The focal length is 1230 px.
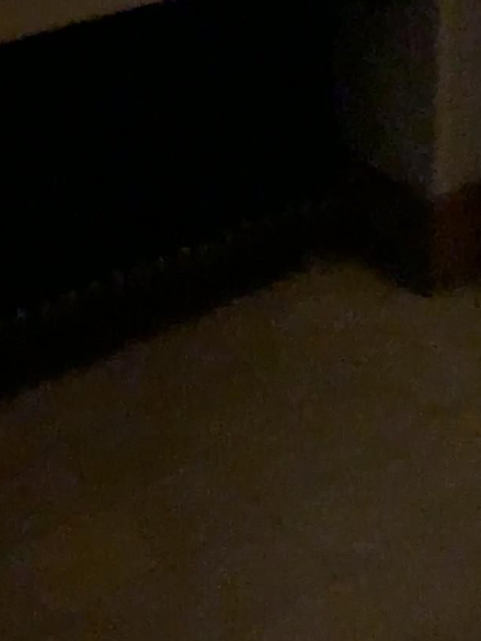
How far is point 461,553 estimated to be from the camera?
1975mm

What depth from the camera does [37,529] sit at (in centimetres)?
210

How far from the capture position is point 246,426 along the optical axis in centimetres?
230

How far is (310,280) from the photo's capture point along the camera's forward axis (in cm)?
272

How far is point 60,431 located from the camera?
233 cm

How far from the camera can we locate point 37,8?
1.87m
